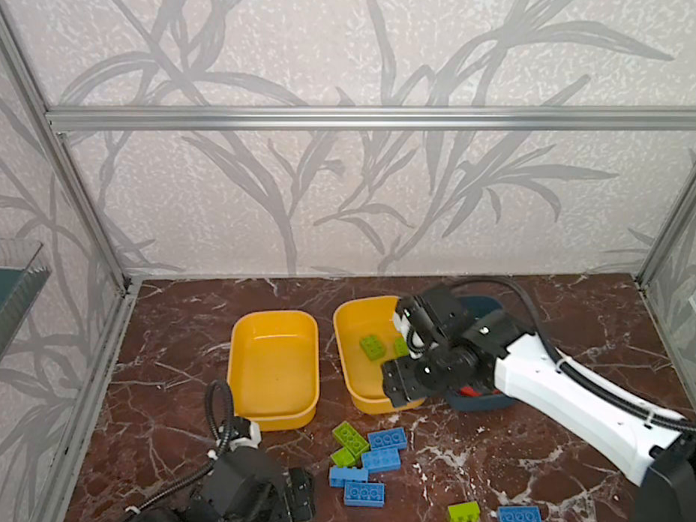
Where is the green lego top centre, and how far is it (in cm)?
(352, 443), 95.3 cm
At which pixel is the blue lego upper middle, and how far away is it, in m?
(379, 457), 0.939 m
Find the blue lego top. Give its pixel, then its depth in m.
(382, 439), 0.955 m
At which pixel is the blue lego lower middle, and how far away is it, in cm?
(356, 493), 90.1 cm
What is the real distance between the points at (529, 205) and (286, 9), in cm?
59.7
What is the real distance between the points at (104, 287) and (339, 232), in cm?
53.8
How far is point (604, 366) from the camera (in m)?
1.086
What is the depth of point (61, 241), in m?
1.056
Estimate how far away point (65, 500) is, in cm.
91.7
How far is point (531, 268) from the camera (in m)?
1.267
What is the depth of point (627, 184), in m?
1.096
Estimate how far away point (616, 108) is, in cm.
97.1
